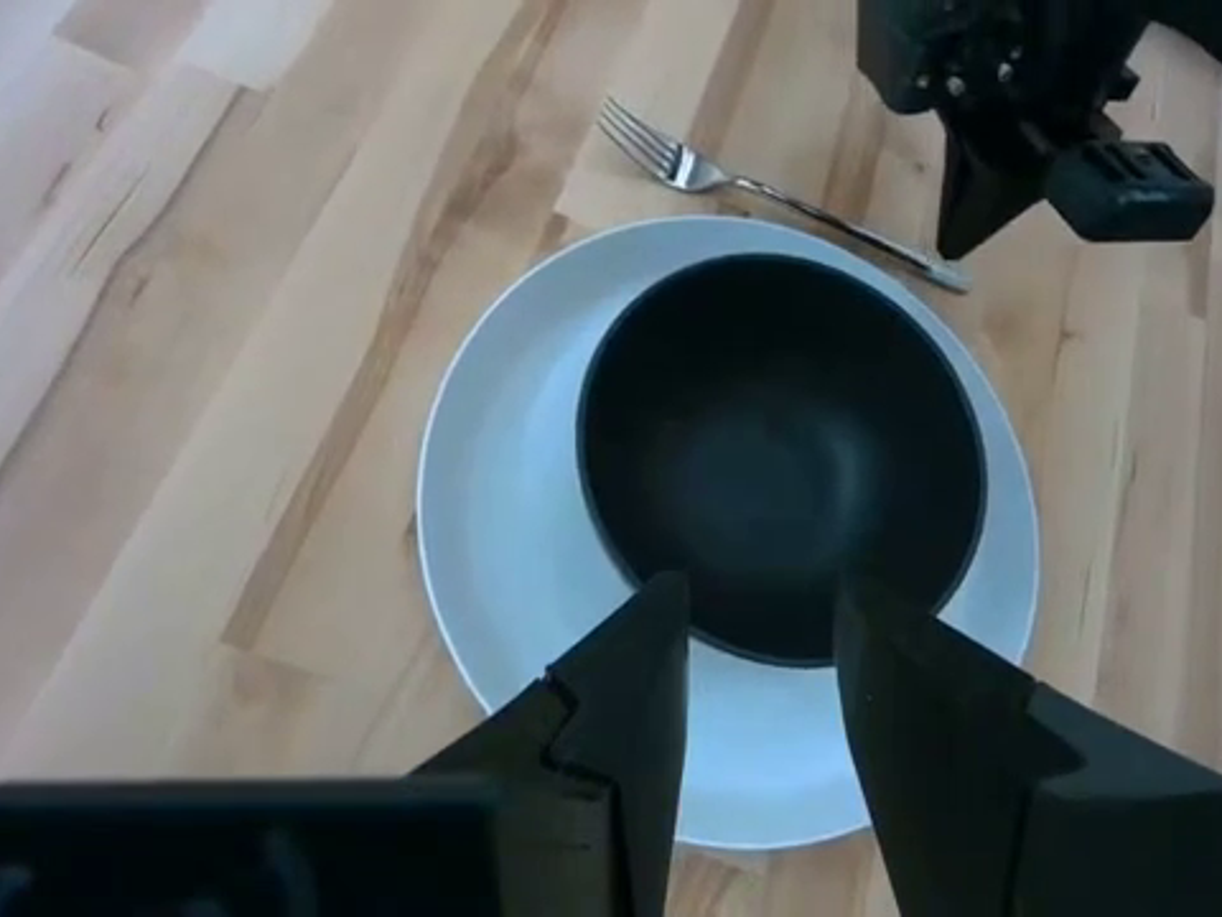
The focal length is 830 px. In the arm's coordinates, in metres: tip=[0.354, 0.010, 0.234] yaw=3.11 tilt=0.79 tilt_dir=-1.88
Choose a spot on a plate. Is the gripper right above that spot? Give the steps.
Plate: pixel (520, 571)
Where the gripper would land: (561, 743)
Error right in the picture ~ -0.021 m
Error up in the picture ~ 0.062 m
Picture right, in the arm's axes = (cos(yaw), sin(yaw)) = (cos(3.11), sin(3.11)) = (-1.000, 0.032)
Picture up, in the arm's axes = (-sin(yaw), cos(yaw)) = (-0.032, -1.000)
Move = error right * picture right + error up * picture up = -0.021 * (-1.000, 0.032) + 0.062 * (-0.032, -1.000) = (0.019, -0.063) m
Goal = tip + move = (0.354, 0.010) + (0.019, -0.063) = (0.373, -0.053) m
Distance to move = sqrt(0.019**2 + (-0.063)**2) = 0.066 m
Lined up (within 0.02 m)? 0.066 >= 0.02, so no
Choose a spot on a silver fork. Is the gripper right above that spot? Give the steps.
Silver fork: pixel (658, 151)
Where the gripper would land: (561, 743)
Error right in the picture ~ 0.027 m
Error up in the picture ~ 0.274 m
Picture right, in the arm's axes = (cos(yaw), sin(yaw)) = (cos(3.11), sin(3.11)) = (-1.000, 0.032)
Picture up, in the arm's axes = (-sin(yaw), cos(yaw)) = (-0.032, -1.000)
Move = error right * picture right + error up * picture up = 0.027 * (-1.000, 0.032) + 0.274 * (-0.032, -1.000) = (-0.036, -0.273) m
Goal = tip + move = (0.354, 0.010) + (-0.036, -0.273) = (0.318, -0.263) m
Distance to move = sqrt((-0.036)**2 + (-0.273)**2) = 0.275 m
Lined up (within 0.02 m)? 0.275 >= 0.02, so no
